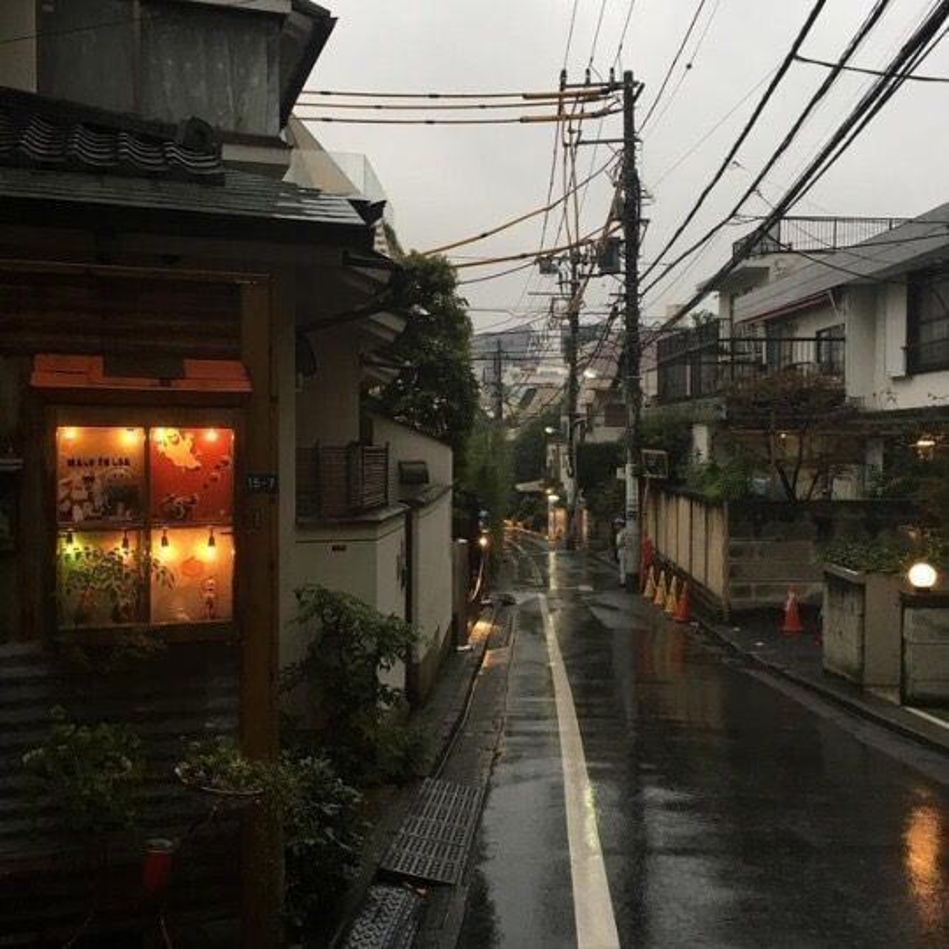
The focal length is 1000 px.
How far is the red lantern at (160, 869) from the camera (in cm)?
437.5
